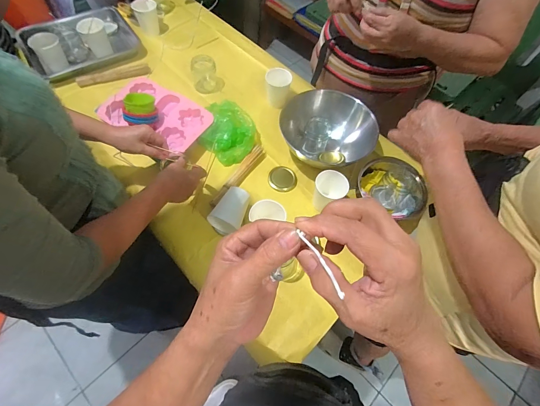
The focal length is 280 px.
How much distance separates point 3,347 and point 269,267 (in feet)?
4.321

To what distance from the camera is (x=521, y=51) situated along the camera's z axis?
1.123m

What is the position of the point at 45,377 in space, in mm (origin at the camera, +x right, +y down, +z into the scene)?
(-778, 603, 988)

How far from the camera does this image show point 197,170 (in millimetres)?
578

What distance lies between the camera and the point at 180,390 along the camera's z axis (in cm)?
24.4

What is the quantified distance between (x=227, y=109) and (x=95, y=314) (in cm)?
56.7

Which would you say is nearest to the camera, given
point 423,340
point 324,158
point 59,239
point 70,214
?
point 423,340

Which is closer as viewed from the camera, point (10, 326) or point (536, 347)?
point (536, 347)

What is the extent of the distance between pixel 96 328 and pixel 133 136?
2.696ft

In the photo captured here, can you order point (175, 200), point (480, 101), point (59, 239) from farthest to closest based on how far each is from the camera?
1. point (480, 101)
2. point (175, 200)
3. point (59, 239)

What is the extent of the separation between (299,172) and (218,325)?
54.0 cm

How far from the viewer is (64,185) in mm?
416

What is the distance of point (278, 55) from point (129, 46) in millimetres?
1084

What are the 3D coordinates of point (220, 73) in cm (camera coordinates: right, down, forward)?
(-14.4, -37.9, 83.3)

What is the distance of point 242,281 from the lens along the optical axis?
0.214 metres

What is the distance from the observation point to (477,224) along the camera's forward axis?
0.356 meters

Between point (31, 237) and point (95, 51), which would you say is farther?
point (95, 51)

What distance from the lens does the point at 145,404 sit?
0.245m

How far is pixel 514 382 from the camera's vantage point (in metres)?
1.043

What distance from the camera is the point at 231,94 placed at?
2.678 feet

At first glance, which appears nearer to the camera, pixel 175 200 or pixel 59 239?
pixel 59 239

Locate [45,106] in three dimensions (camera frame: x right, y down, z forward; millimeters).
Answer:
(-275, -118, 349)

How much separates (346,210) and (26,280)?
0.343 m
